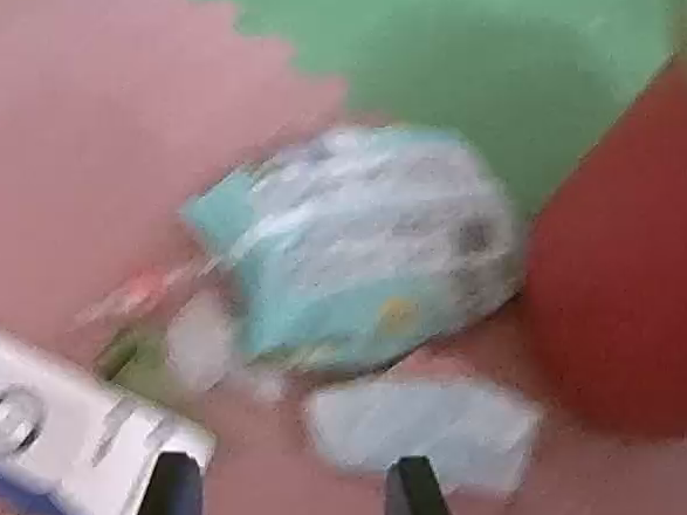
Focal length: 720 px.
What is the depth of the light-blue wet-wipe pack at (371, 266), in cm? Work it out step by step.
Actual span ~ 13.7 cm
Endpoints: (315, 137), (408, 351)
Apparent span = sqrt((408 - 315)**2 + (351 - 137)**2) = 233 px
Depth = focal length * actual span / apparent span = 720 * 13.7 / 233 = 42.3 cm
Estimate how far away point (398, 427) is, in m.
0.372
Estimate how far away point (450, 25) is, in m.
0.570
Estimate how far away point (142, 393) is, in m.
0.383
